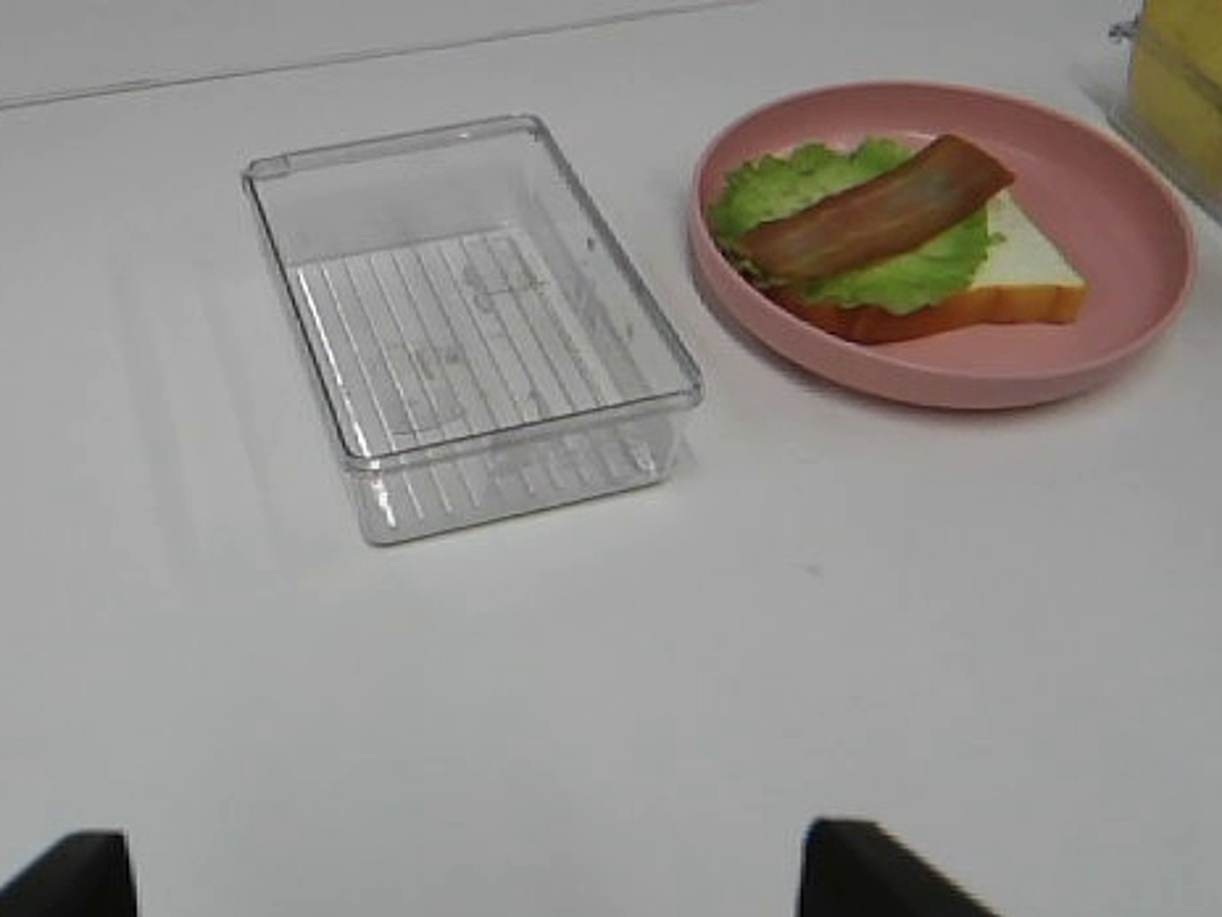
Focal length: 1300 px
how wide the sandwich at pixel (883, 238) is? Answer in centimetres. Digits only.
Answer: 13.6
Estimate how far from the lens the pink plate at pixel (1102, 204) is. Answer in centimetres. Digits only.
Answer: 58.5
